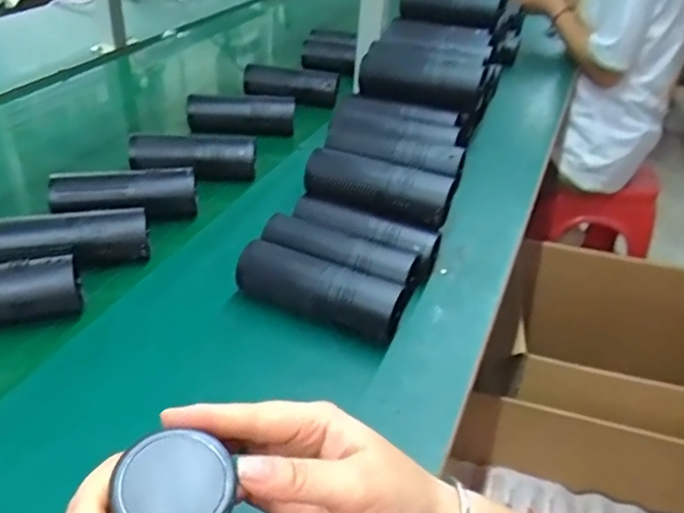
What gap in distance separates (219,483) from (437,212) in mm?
427

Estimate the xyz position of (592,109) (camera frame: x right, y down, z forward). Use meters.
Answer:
(0.598, -0.351, 1.431)

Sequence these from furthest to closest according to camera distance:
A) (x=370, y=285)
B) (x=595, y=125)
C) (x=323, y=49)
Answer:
1. (x=595, y=125)
2. (x=323, y=49)
3. (x=370, y=285)

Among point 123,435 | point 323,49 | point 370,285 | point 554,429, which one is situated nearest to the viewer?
point 123,435

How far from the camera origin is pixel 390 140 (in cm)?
71.2

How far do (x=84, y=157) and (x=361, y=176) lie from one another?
1.880 meters

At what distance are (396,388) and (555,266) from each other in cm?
97.2

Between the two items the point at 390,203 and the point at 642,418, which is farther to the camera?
the point at 642,418

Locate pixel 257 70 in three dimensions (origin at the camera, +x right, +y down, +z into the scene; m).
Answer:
(-0.146, -0.321, 1.039)

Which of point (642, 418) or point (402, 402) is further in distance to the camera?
point (642, 418)

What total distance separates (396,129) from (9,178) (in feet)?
6.230

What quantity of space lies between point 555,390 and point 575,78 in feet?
2.443

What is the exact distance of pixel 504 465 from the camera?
107.9 cm

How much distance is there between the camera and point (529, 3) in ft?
5.194

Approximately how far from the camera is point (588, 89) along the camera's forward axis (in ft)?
4.592

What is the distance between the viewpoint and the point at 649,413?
3.556ft

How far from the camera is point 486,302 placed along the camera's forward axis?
64.0 cm

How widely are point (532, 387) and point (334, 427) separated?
2.897 feet

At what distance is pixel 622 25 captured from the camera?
1.195 m

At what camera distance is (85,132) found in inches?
86.28

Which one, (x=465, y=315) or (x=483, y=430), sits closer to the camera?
(x=465, y=315)

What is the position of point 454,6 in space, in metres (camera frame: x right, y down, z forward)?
(0.186, -0.413, 0.990)

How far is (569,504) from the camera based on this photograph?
106.7 centimetres
